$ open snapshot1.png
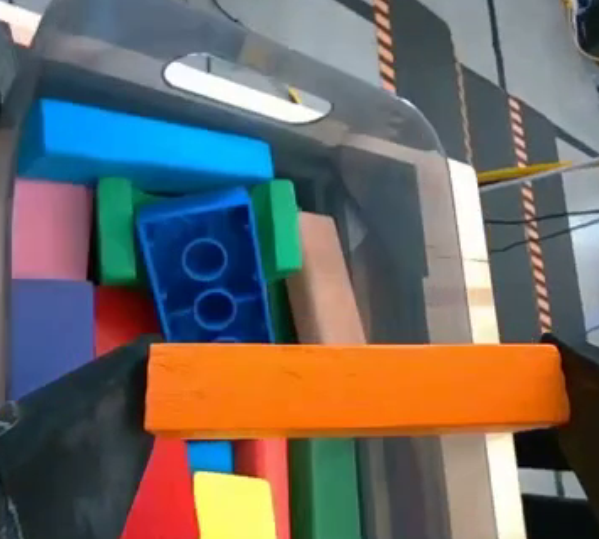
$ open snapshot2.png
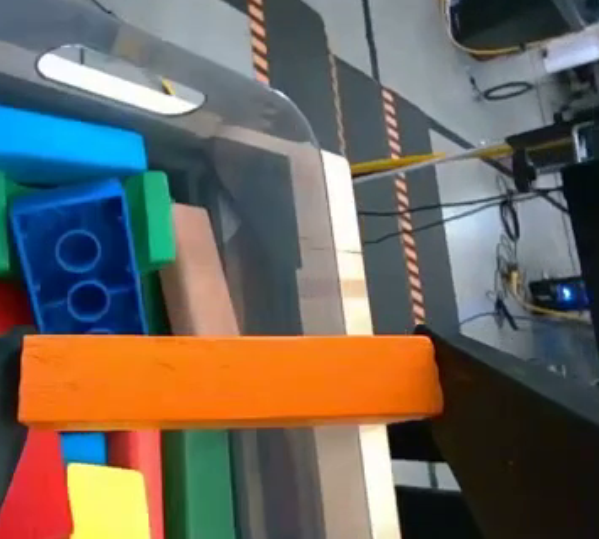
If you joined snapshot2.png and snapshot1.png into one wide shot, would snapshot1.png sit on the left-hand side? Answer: yes
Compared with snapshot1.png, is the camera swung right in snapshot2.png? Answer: yes
